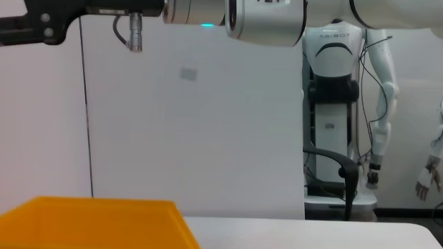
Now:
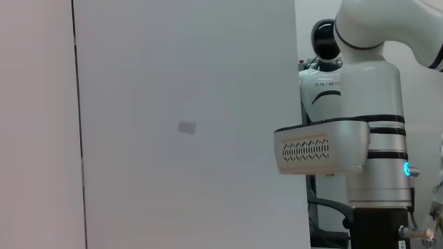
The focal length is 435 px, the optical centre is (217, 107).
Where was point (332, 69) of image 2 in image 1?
[338, 21]
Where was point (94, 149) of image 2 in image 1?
[97, 94]
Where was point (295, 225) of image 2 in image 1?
[291, 170]
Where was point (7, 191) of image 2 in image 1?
[15, 130]
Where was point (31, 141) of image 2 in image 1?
[37, 83]
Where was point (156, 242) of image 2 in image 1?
[158, 183]
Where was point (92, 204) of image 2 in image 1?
[97, 146]
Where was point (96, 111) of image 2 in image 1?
[99, 57]
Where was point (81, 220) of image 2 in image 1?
[86, 160]
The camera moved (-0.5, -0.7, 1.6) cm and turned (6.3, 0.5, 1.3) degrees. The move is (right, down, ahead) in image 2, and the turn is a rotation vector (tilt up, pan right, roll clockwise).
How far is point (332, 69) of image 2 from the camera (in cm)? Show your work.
In image 1: (338, 21)
Lens distortion: small
Without the rotation = (338, 21) rotated by (-6.3, -0.5, -1.3) degrees = (331, 67)
Shift in y = 67 - 69 = -2 px, too small to triangulate
Depth by eye ≈ 214.9 cm
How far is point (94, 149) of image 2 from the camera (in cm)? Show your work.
In image 1: (97, 94)
Lens distortion: small
Without the rotation = (97, 94) rotated by (-6.3, -0.5, -1.3) degrees = (93, 145)
Shift in y = 145 - 149 = -4 px, too small to triangulate
Depth by eye ≈ 77.7 cm
